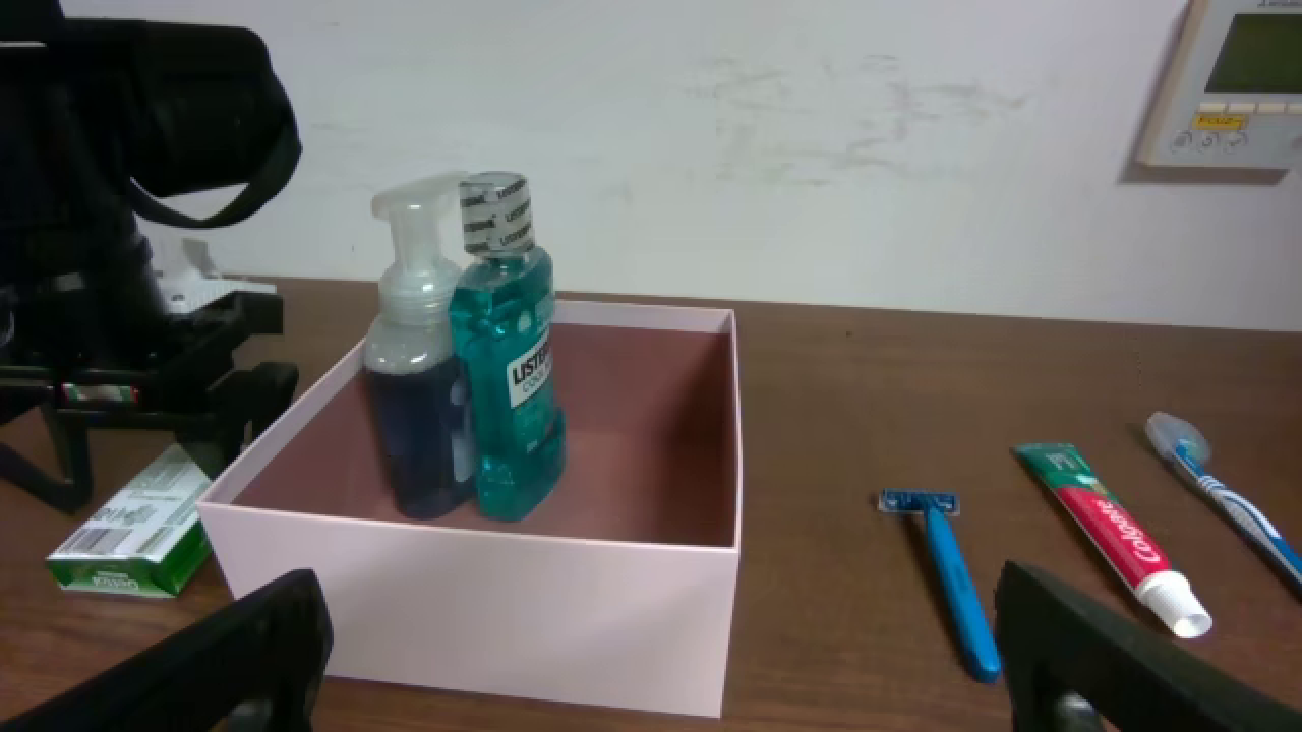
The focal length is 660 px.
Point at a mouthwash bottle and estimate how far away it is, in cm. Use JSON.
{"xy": [503, 301], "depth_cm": 30.0}
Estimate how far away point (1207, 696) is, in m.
0.060
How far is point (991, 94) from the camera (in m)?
0.522
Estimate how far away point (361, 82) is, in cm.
56.8
